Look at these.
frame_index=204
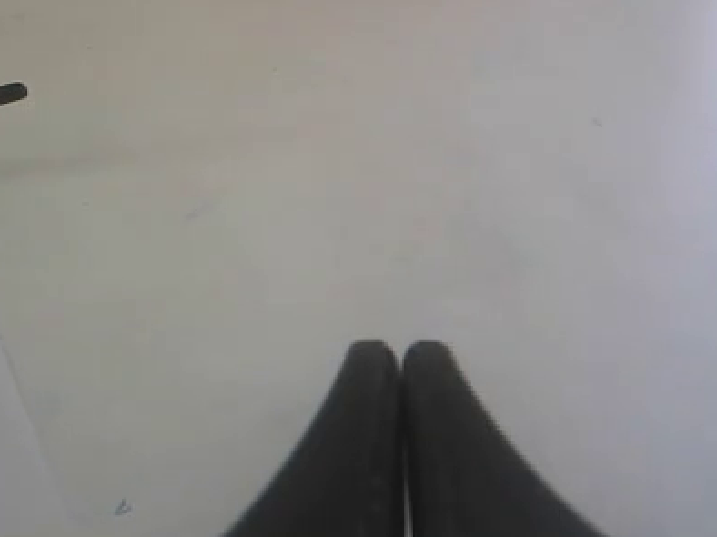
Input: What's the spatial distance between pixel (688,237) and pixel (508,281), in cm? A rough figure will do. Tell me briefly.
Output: The Euclidean distance from pixel (688,237) to pixel (508,281) measures 8 centimetres.
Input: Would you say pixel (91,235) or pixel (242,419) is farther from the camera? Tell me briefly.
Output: Between pixel (242,419) and pixel (91,235), the one that lies farther from the camera is pixel (91,235).
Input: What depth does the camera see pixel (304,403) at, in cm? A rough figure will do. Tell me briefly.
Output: Pixel (304,403) appears at a camera distance of 32 centimetres.
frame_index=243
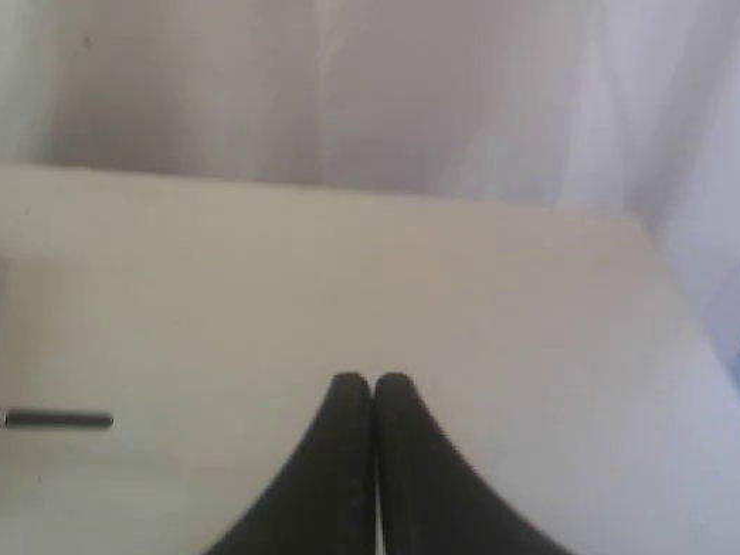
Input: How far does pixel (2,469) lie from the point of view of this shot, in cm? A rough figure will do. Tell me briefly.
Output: The distance from the camera to pixel (2,469) is 39 centimetres.
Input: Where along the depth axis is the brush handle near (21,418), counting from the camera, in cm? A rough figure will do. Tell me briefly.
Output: Looking through the camera, the brush handle near (21,418) is about 40 centimetres away.
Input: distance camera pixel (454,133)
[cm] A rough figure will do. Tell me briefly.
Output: In camera coordinates, pixel (454,133) has a depth of 68 centimetres.
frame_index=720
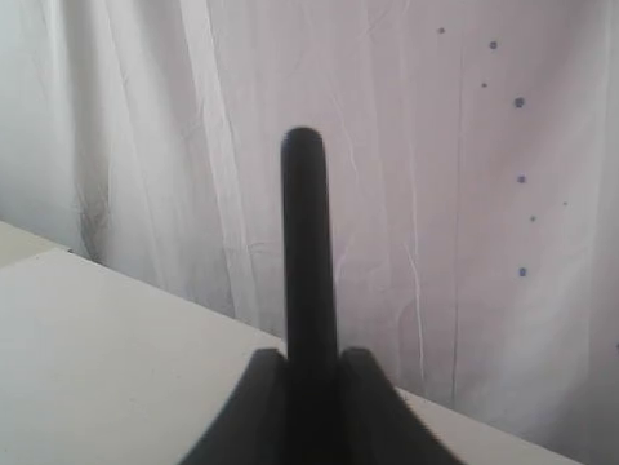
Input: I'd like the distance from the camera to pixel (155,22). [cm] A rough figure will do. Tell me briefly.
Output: Pixel (155,22) has a depth from the camera of 99 centimetres.
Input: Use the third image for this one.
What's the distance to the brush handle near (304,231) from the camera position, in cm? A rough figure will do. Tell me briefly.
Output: Looking through the camera, the brush handle near (304,231) is about 12 centimetres away.
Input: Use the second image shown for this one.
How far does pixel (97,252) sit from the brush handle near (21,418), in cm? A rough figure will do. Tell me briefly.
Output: The actual distance between the brush handle near (21,418) and pixel (97,252) is close to 18 centimetres.
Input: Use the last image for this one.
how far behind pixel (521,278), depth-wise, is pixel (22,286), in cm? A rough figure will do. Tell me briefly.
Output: Pixel (22,286) is more remote from the camera than pixel (521,278) by 40 centimetres.
